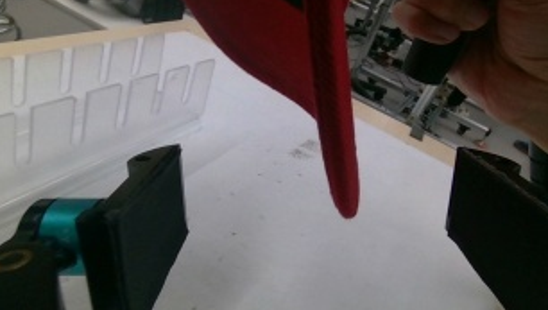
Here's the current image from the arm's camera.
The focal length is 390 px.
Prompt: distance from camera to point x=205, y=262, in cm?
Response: 26.2 cm

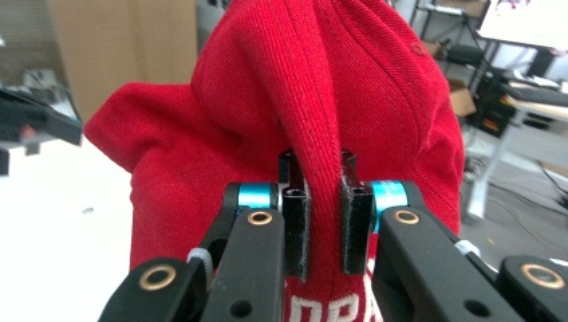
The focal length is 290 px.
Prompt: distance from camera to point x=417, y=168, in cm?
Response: 12.6 cm

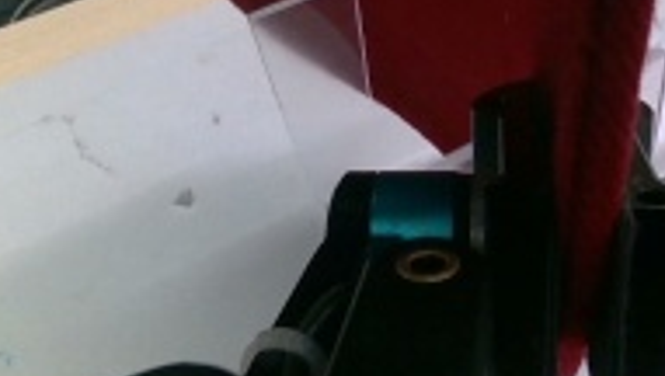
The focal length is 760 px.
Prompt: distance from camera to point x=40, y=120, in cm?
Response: 25.4 cm

